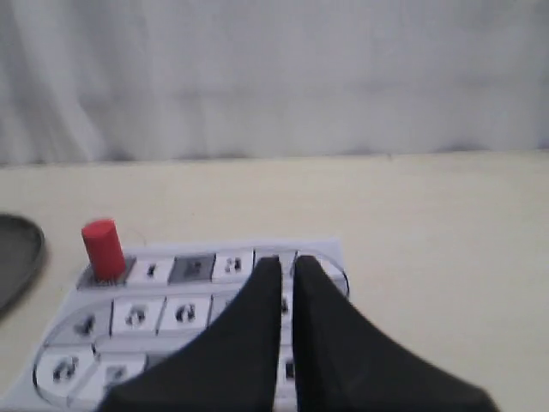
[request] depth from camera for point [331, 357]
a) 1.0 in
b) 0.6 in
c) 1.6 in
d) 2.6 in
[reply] d) 2.6 in
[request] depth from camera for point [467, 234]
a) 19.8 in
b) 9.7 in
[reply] a) 19.8 in
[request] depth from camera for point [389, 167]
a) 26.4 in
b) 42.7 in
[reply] a) 26.4 in
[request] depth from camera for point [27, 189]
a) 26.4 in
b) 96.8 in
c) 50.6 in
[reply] a) 26.4 in
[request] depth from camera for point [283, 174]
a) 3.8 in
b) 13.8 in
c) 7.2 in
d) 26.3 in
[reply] d) 26.3 in
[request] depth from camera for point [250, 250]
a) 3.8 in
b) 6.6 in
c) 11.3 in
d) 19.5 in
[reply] d) 19.5 in
